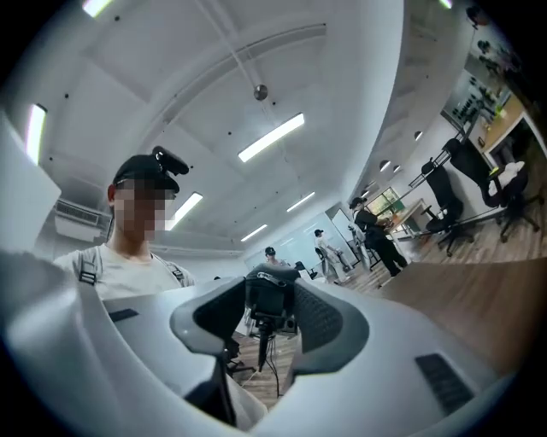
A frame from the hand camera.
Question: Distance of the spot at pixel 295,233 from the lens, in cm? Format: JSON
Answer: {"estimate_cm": 537.5}

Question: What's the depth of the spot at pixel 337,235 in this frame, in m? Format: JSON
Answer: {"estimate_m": 4.672}

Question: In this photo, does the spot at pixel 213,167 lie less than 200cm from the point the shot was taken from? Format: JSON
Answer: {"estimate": false}

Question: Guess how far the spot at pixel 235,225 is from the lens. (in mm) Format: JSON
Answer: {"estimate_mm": 5281}

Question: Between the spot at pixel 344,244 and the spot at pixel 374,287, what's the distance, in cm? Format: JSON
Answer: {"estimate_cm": 275.7}

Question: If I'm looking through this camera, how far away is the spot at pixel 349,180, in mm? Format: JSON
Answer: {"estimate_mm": 3908}

